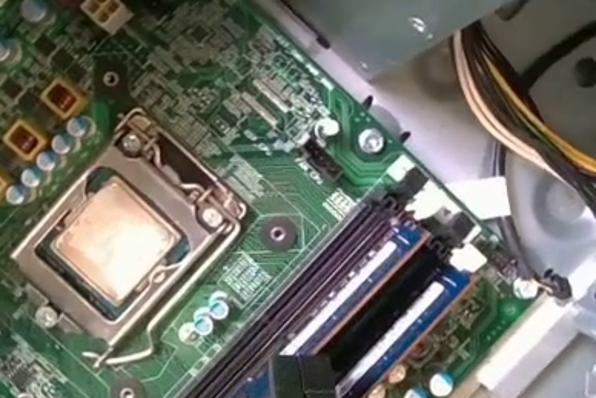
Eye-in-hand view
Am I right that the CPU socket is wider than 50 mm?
yep
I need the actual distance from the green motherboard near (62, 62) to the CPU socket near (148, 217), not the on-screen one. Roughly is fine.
about 58 mm
